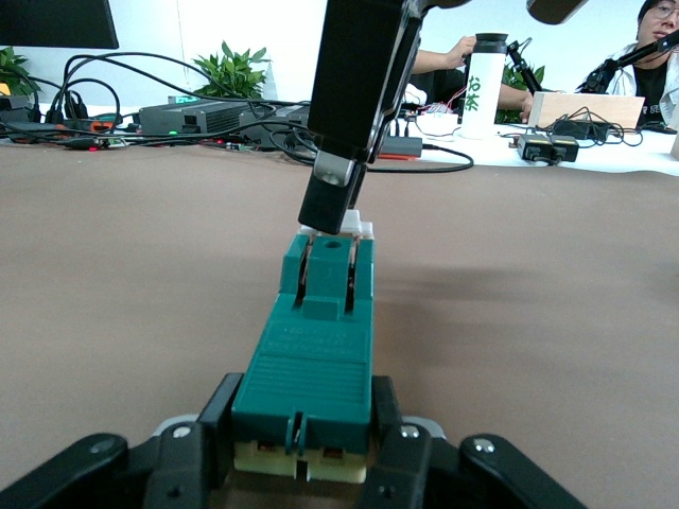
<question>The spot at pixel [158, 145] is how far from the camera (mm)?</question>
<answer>656</answer>
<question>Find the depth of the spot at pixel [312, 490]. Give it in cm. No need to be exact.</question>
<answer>14</answer>
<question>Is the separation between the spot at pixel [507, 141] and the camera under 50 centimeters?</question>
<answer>no</answer>
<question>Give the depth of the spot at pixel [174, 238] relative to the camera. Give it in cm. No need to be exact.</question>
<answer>32</answer>
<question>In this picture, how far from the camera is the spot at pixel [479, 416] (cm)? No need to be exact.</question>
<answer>17</answer>
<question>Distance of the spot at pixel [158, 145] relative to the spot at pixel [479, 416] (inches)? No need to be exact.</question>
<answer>26</answer>
